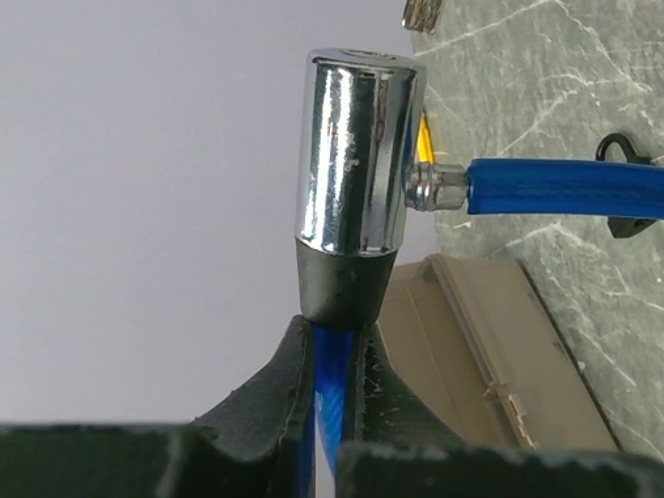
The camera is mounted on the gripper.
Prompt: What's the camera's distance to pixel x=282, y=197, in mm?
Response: 777 millimetres from the camera.

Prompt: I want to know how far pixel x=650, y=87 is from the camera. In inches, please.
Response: Estimated at 18.1 inches.

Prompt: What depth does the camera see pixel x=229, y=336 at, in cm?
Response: 73.3 centimetres.

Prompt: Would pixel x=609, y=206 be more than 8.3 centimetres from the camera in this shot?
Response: yes

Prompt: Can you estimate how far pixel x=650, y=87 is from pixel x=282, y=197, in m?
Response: ~0.465 metres

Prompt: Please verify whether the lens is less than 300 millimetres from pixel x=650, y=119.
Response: no

